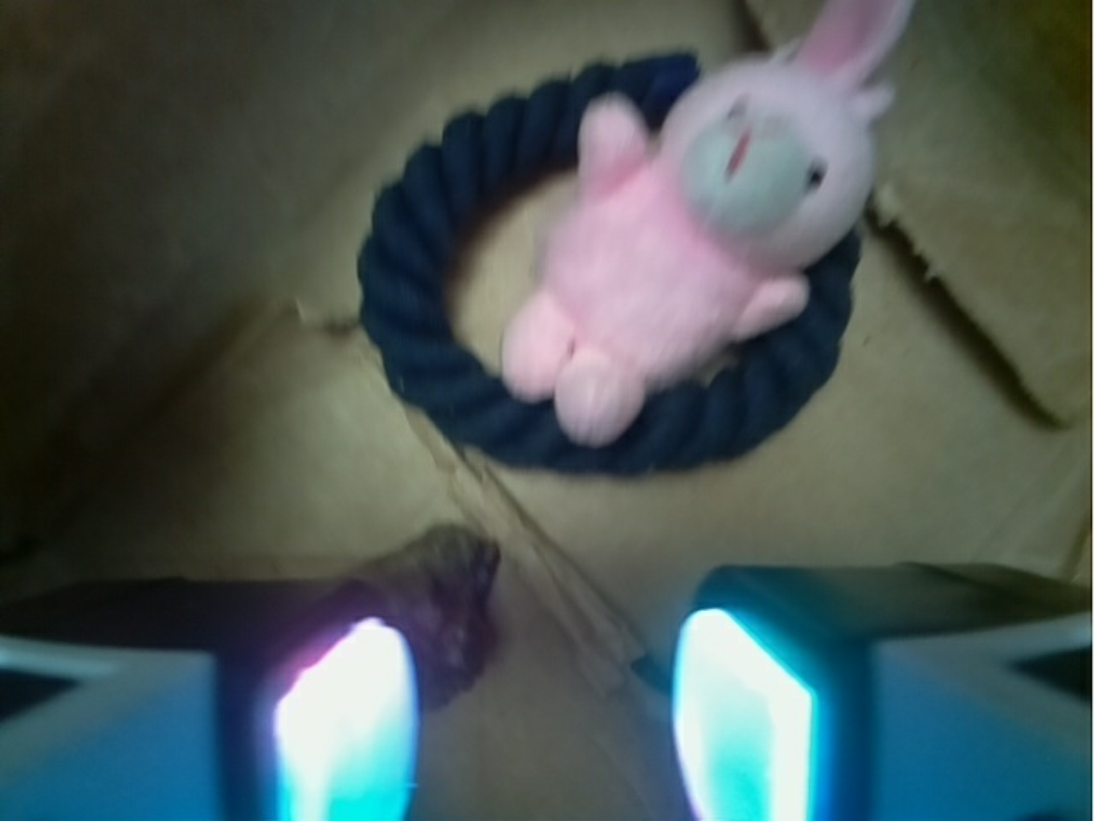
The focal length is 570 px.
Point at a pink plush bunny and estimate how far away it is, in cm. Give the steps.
Location: (677, 255)
Opposite edges: (581, 161), (825, 250)
Size in pixels = √((825 − 581)² + (250 − 161)²) = 260 px
Real size ≈ 4.5 cm
Distance from the camera = focal length × real size / size in pixels = 570 × 4.5 / 260 = 9.9 cm
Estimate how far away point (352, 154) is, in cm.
12.7
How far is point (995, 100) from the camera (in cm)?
12.2
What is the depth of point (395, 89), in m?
0.126
